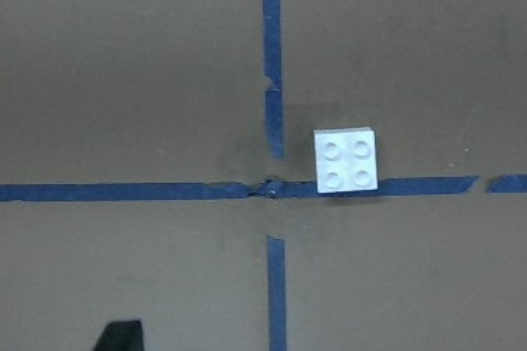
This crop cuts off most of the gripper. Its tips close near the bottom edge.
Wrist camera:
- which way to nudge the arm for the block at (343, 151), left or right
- right
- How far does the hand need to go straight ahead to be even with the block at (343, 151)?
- ~19.6cm
